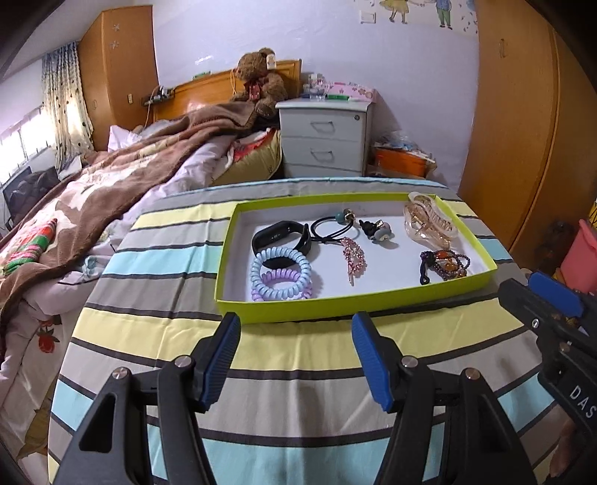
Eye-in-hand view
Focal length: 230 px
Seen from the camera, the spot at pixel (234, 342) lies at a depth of 10.5 cm.
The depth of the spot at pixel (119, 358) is 15.5 cm.
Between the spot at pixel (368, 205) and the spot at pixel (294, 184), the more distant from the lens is the spot at pixel (294, 184).
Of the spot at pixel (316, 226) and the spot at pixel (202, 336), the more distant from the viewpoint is the spot at pixel (316, 226).
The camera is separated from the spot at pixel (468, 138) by 93.2 cm.
